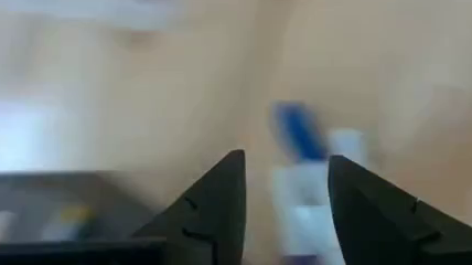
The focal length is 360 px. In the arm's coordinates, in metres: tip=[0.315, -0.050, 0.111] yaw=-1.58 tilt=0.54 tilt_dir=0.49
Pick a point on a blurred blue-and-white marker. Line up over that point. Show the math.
Blurred blue-and-white marker: pixel (301, 144)
Where the gripper would land: (326, 159)
Error right in the image: about -0.014 m
Error up in the image: about 0.010 m
Image right, in the arm's axes = (cos(yaw), sin(yaw)) = (cos(-1.58), sin(-1.58)) = (-0.009, -1.000)
Image up, in the arm's axes = (-sin(yaw), cos(yaw)) = (1.000, -0.009)
Move = error right * image right + error up * image up = -0.014 * (-0.009, -1.000) + 0.010 * (1.000, -0.009) = (0.010, 0.014) m
Target = tip + move = (0.315, -0.050) + (0.010, 0.014) = (0.325, -0.036) m
Distance to move = sqrt(0.010^2 + 0.014^2) = 0.017 m
Lined up to begin with (within 0.02 m)? 0.017 < 0.02, so yes
